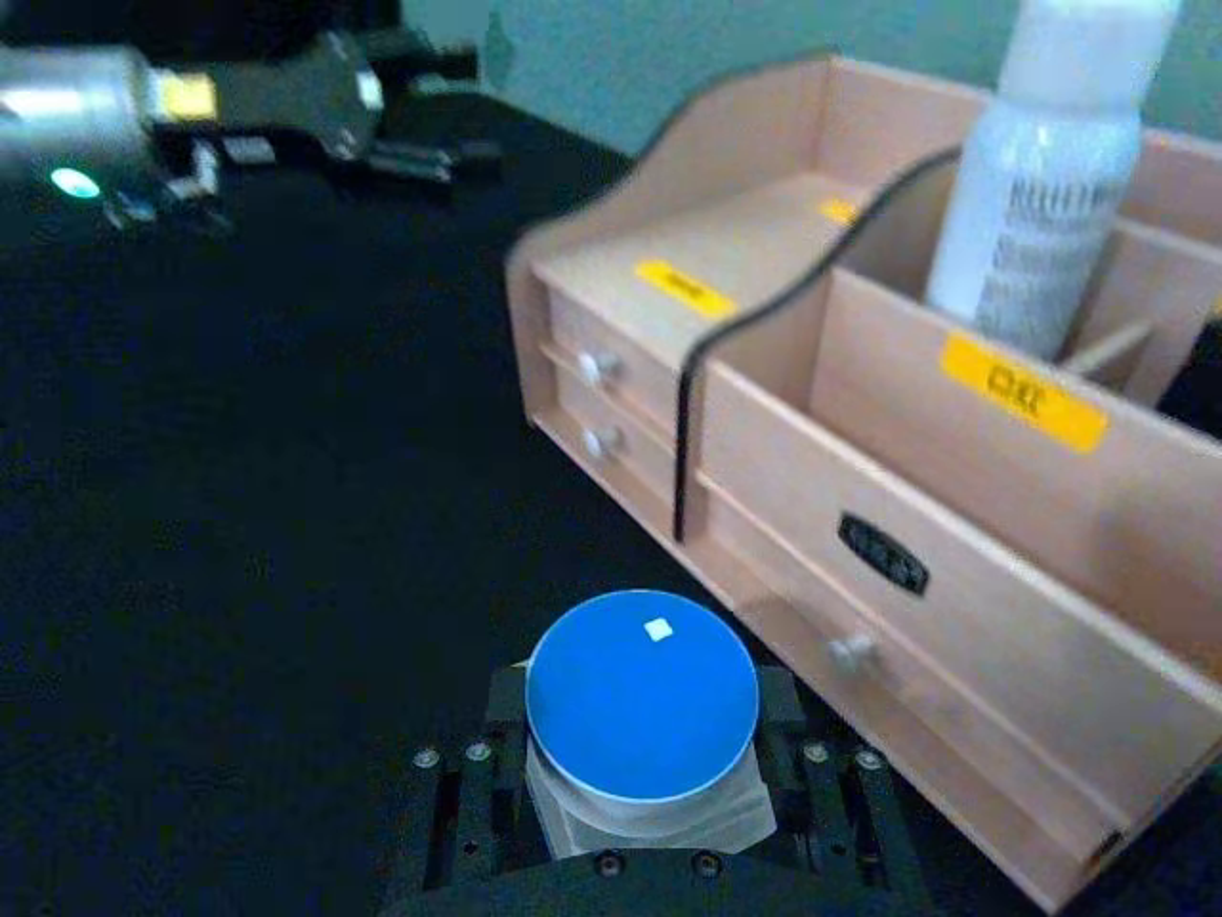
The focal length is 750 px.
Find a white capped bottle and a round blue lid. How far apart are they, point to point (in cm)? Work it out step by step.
White capped bottle: at (1062, 172), depth ≈ 19.8 cm
Round blue lid: at (644, 692), depth ≈ 15.0 cm
Gap across the image ≈ 16.7 cm
Depth gap = 19.8 − 15.0 = 4.8 cm
Straight-line distance = √(gap across the image² + depth gap²) = √(16.7² + 4.8²) = 17.4 cm
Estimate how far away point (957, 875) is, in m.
0.212
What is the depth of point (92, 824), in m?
0.227
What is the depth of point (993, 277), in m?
0.219
